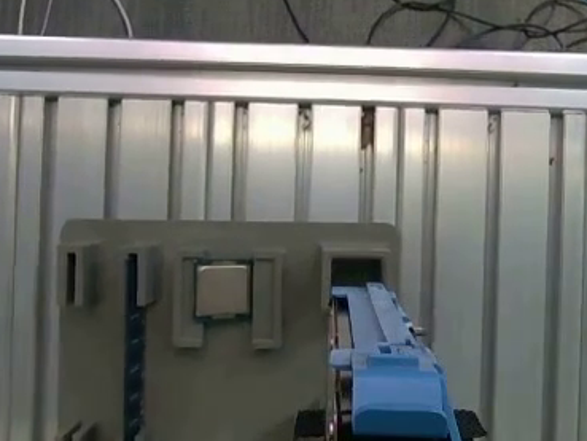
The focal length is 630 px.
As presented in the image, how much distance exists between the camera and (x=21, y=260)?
0.409 metres

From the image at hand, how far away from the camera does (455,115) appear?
1.282 ft

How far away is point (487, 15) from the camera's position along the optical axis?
1223 millimetres

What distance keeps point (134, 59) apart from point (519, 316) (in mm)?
291

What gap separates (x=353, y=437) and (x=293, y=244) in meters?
0.264

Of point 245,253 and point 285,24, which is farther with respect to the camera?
point 285,24

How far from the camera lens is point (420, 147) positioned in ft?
1.289

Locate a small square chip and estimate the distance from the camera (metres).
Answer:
(221, 287), 0.383 metres

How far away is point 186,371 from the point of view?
394mm

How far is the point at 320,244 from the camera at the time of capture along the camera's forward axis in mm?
386

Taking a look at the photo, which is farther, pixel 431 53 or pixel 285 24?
pixel 285 24

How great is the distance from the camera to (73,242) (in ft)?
1.243

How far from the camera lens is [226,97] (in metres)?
0.400

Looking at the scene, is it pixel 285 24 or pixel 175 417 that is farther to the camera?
pixel 285 24

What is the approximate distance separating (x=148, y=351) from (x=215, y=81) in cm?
17.1

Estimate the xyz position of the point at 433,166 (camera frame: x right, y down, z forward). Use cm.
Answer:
(8.9, -3.4, 39.6)

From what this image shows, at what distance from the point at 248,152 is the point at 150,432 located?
0.182m

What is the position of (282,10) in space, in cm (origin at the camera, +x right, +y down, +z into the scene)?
(-2.2, -41.9, 124.9)
